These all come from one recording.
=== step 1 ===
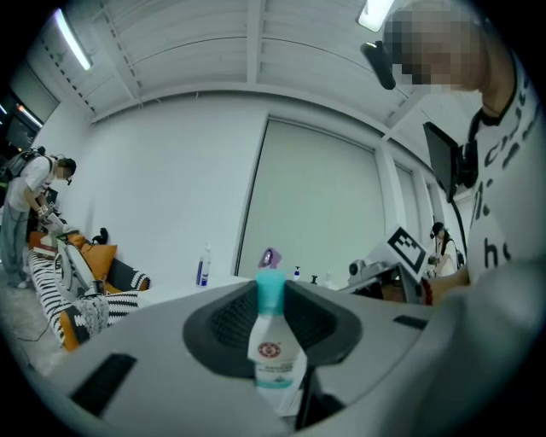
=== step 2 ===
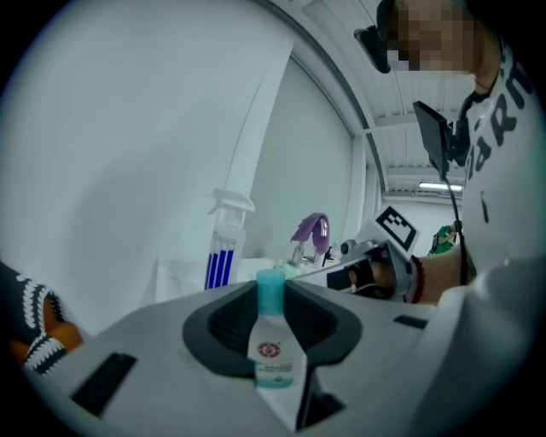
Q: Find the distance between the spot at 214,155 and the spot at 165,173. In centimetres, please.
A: 15.0 cm
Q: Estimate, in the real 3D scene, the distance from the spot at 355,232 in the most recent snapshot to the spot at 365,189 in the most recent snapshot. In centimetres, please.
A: 133.7 cm
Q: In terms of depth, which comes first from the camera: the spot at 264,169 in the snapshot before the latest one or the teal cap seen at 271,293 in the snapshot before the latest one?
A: the teal cap seen at 271,293 in the snapshot before the latest one
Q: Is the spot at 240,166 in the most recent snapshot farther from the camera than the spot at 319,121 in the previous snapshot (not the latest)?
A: no
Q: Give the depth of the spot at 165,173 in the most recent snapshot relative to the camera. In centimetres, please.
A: 26.9 cm
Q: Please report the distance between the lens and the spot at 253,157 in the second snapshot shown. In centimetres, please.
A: 43.1 cm
